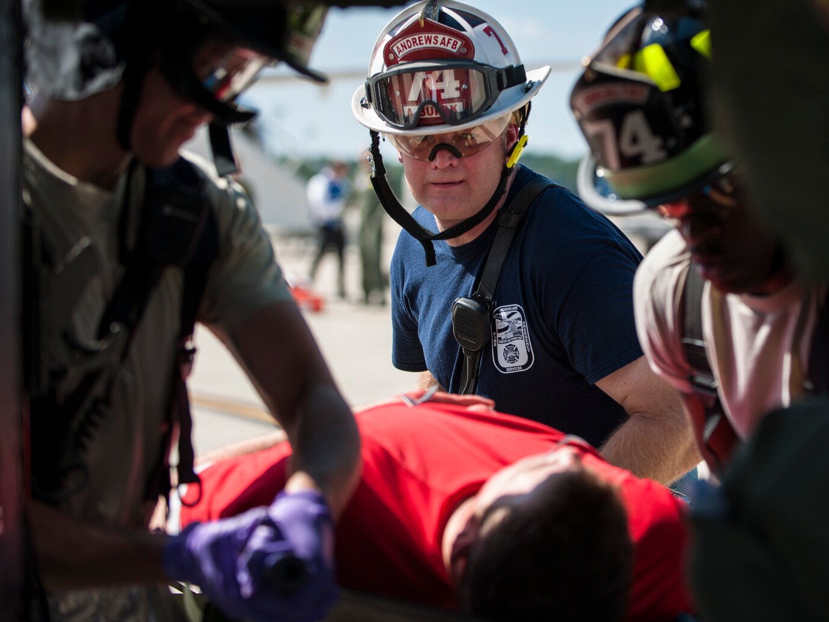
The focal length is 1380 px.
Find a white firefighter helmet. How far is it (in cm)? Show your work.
Location: (442, 71)
Edges: (356, 88), (548, 66)
Apparent size = sqrt((548 - 356)^2 + (88 - 66)^2) = 193 px
Actual size: about 31.1 cm
Distance from the camera = focal length * actual size / apparent size = 1380 * 31.1 / 193 = 222.4 cm
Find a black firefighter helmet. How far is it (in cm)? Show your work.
Location: (648, 112)
Edges: (633, 211), (660, 14)
Apparent size = sqrt((660 - 633)^2 + (211 - 14)^2) = 199 px
Actual size: about 21.5 cm
Distance from the camera = focal length * actual size / apparent size = 1380 * 21.5 / 199 = 149.1 cm
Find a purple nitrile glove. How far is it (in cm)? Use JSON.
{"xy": [292, 550], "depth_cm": 144.6}
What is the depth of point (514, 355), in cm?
217.5
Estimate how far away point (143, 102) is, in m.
1.50
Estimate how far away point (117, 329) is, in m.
1.49
